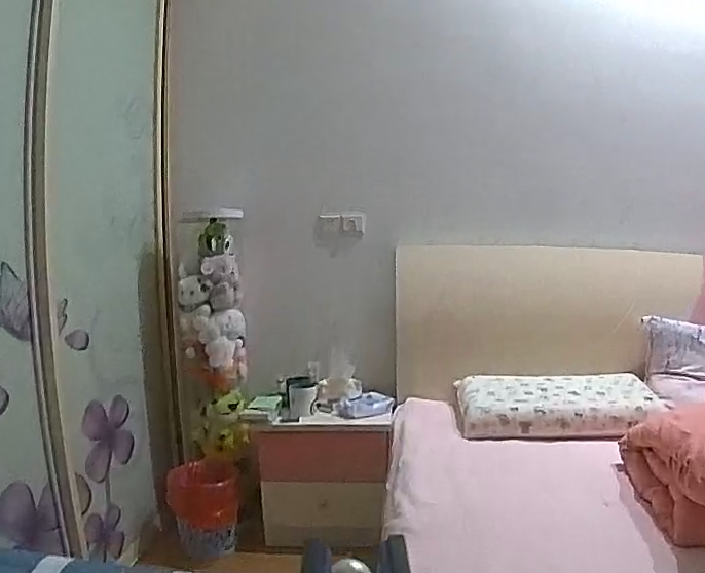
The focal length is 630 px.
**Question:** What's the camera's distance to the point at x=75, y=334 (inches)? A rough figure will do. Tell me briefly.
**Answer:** Looking through the camera, the point at x=75, y=334 is about 68 inches away.

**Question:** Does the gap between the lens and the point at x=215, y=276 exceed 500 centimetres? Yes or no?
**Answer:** No

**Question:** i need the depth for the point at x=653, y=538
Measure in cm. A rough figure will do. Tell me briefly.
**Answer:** The estimated depth of the point at x=653, y=538 from the camera is 112 centimetres.

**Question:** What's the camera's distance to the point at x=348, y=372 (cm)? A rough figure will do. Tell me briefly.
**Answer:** In this image, the depth of the point at x=348, y=372 is roughly 232 centimetres.

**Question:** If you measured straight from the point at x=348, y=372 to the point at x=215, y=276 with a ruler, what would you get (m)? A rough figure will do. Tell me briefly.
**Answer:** The 3D distance between the point at x=348, y=372 and the point at x=215, y=276 comes to 0.60 metres.

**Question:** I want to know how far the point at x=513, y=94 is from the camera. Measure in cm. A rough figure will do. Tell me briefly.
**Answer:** The distance between the lens and the point at x=513, y=94 is 231 centimetres.

